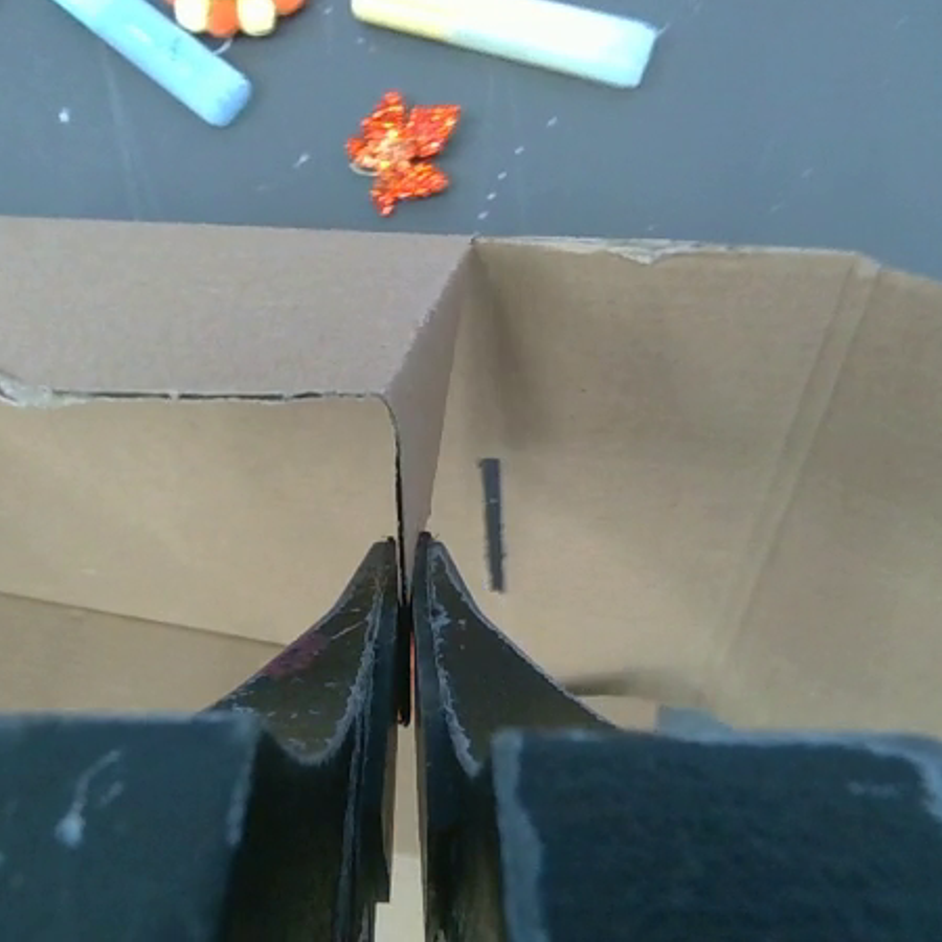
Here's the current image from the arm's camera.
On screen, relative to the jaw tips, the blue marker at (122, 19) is higher.
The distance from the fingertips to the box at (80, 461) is 0.150m.
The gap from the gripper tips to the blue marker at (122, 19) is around 0.295m.
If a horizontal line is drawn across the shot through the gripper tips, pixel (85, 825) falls below it.
